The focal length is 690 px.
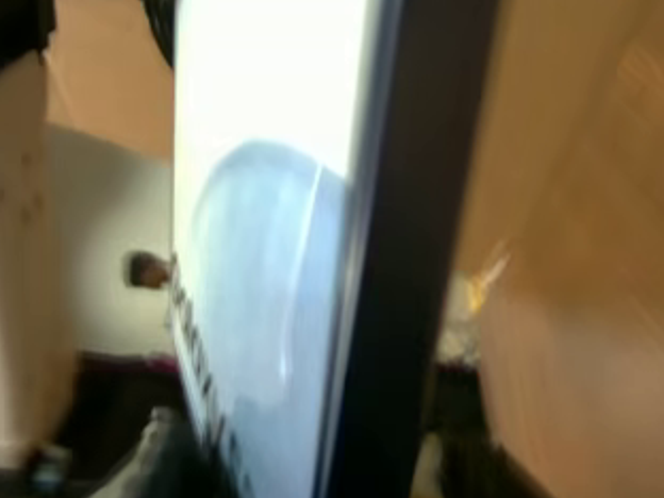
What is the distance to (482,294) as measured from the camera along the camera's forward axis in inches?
36.40

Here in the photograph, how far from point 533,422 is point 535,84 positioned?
387 mm

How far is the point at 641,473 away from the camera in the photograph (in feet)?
1.681

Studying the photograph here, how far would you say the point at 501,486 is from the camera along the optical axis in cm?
7.5

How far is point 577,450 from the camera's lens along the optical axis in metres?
0.598

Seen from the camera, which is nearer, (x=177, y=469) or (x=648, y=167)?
(x=177, y=469)

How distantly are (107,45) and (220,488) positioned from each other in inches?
31.99

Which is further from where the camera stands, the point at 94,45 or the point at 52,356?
the point at 94,45

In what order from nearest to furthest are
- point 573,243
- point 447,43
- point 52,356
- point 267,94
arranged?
point 447,43 → point 267,94 → point 52,356 → point 573,243

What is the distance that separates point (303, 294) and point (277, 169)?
1.2 centimetres

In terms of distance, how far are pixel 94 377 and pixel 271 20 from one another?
1.103 ft

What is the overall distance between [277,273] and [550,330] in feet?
2.287

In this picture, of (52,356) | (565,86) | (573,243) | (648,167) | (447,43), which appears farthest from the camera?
(565,86)

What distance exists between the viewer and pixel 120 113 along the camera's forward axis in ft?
2.836

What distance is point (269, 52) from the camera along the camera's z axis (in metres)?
0.064

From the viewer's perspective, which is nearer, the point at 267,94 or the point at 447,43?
the point at 447,43

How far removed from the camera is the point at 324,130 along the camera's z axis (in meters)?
0.052

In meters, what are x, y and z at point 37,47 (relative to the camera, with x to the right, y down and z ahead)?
(-0.110, -0.075, 0.253)

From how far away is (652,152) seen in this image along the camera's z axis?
645 mm

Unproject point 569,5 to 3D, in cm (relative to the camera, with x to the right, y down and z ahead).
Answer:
(27.2, -27.9, 77.1)

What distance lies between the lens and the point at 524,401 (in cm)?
71.6

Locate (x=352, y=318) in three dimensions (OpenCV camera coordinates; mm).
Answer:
(2, 5, 51)

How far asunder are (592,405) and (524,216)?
0.328 meters
